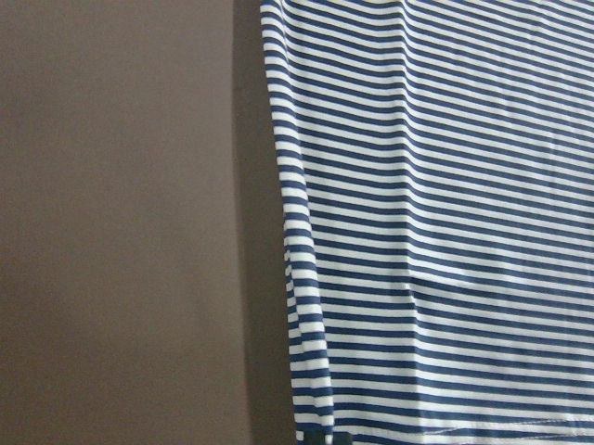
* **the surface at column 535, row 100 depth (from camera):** 27.1 cm
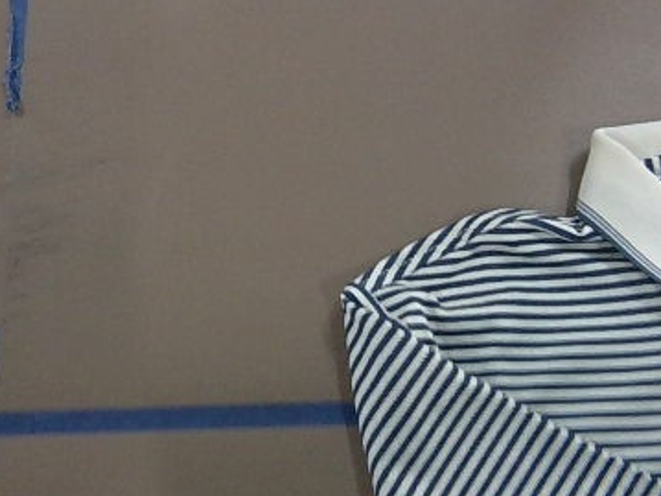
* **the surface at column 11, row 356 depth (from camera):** 38.5 cm
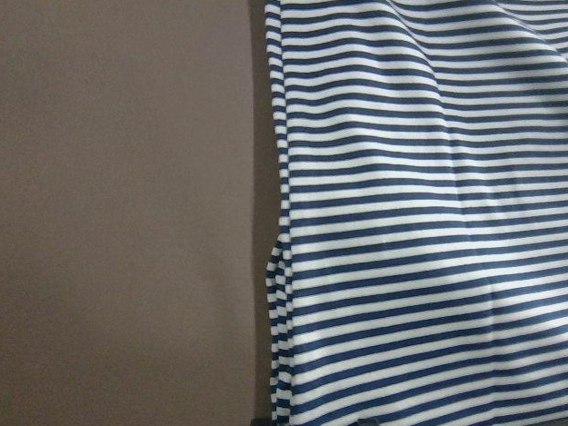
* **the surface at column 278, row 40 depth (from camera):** 19.2 cm
